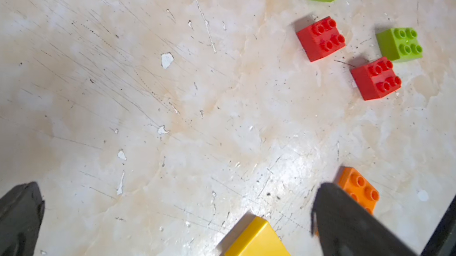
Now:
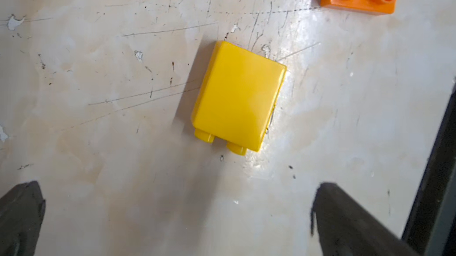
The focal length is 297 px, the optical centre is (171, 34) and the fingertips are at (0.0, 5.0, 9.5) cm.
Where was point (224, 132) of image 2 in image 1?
out of view
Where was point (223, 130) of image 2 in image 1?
out of view
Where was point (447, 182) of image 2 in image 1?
out of view
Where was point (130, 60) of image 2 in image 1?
[207, 194]
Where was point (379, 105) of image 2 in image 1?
out of view
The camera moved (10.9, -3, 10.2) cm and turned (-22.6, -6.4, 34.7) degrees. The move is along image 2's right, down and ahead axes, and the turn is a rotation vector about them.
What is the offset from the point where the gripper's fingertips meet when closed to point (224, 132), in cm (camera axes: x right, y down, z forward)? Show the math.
In image 1: out of view, so can't triangulate
Estimated depth ≈ 13.1 cm
Right of the camera ≈ 2.3 cm
Down from the camera ≈ 4.1 cm
Offset = (right, down, depth) - fingertips = (2.3, 4.1, 13.1) - (0.0, 5.0, 9.5) = (2.3, -0.9, 3.6) cm
Between the fingers? no
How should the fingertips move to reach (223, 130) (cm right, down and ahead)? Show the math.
In image 1: out of view, so can't triangulate
Estimated depth ≈ 13.1 cm
Right of the camera ≈ 2.3 cm
Down from the camera ≈ 4.0 cm
Offset = (right, down, depth) - fingertips = (2.3, 4.0, 13.1) - (0.0, 5.0, 9.5) = (2.3, -1.0, 3.6) cm
Between the fingers? no
